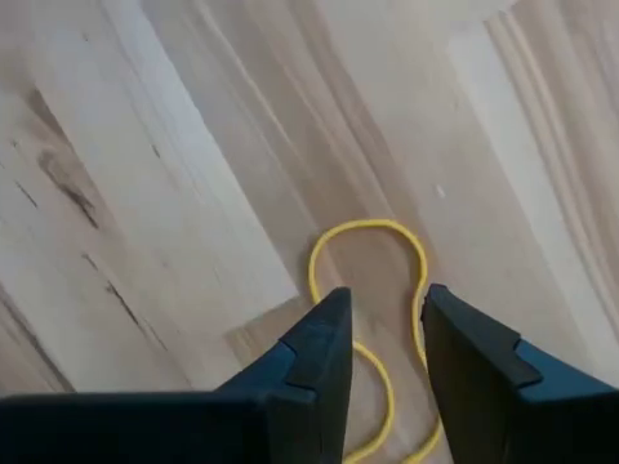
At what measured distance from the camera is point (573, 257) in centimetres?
15.0

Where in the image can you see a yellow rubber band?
(373, 223)

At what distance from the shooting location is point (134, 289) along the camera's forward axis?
6.11 inches

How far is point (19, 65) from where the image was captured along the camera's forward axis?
150mm

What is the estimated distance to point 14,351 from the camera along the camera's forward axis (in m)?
0.158

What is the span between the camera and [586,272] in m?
0.150

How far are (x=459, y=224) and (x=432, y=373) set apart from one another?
74 millimetres

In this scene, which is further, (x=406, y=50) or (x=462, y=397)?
(x=406, y=50)

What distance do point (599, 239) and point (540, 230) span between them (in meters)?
0.024

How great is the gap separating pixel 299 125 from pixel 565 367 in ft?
0.376

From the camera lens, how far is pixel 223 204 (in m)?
0.152

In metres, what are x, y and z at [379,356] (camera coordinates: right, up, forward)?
(0.027, -0.047, 0.155)

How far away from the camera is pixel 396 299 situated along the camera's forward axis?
15.3cm

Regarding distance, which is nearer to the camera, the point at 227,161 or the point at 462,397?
the point at 462,397

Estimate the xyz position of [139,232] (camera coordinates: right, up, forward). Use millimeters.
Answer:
(-59, 0, 154)

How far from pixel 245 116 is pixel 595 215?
13.6 cm

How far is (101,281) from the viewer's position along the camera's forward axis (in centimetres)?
15.5

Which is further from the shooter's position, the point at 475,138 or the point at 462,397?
the point at 475,138
